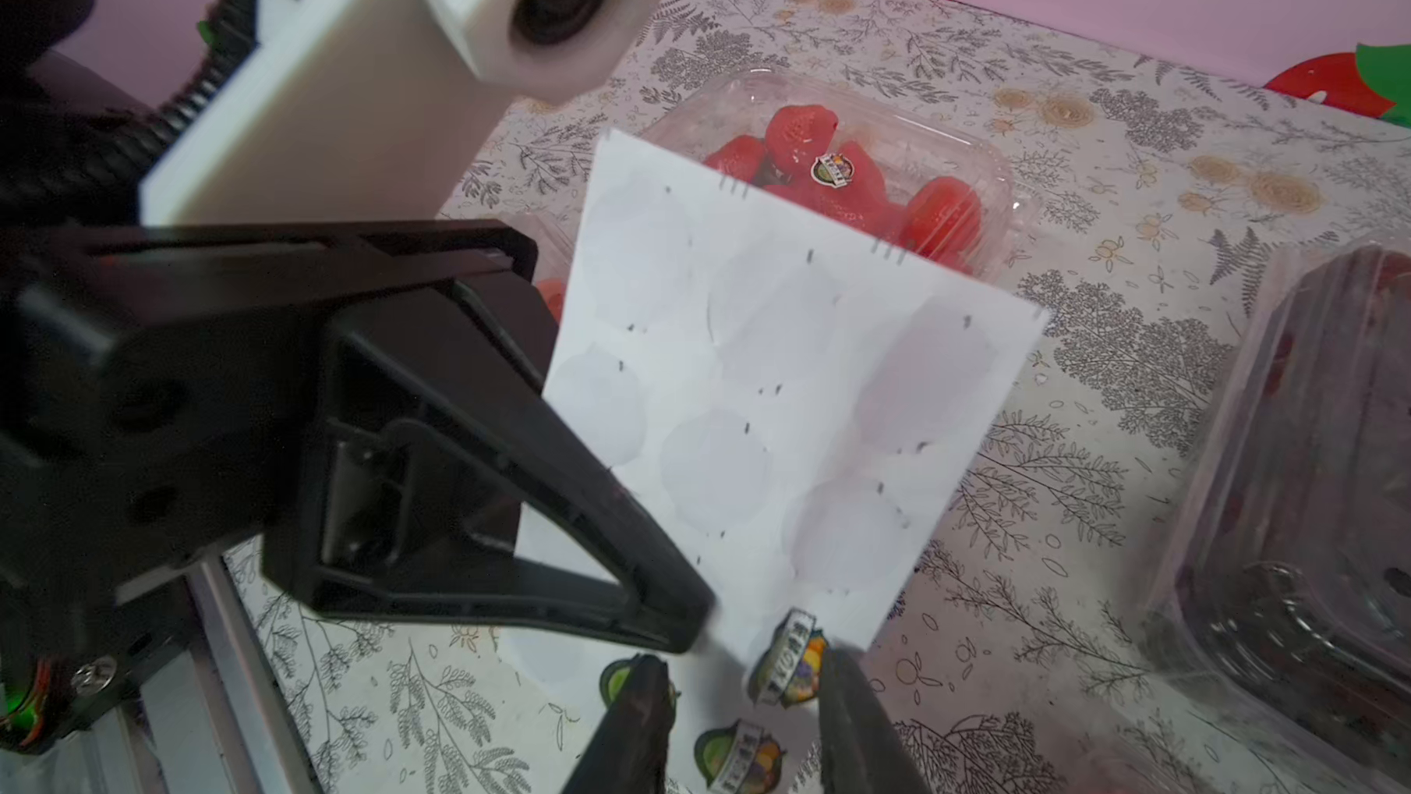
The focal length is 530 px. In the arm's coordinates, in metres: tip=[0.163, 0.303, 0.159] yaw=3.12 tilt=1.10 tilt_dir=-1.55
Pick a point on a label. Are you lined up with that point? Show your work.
Label: pixel (730, 778)
Where the gripper would land, going straight down: (746, 694)
Gap right in the picture ≈ -0.005 m
Gap up in the picture ≈ -0.012 m
Picture right, in the arm's axes = (cos(yaw), sin(yaw)) = (cos(3.12), sin(3.12)) = (-1.000, 0.022)
Picture up, in the arm's axes = (-sin(yaw), cos(yaw)) = (-0.022, -1.000)
Move = gap right · picture right + gap up · picture up = -0.005 · (-1.000, 0.022) + (-0.012) · (-0.022, -1.000) = (0.005, 0.012) m
Target = tip + move = (0.163, 0.303) + (0.005, 0.012) = (0.168, 0.315) m
Distance to move = √(0.005² + 0.012²) = 0.013 m
Lined up (within 0.02 m)? 0.013 < 0.02, so yes
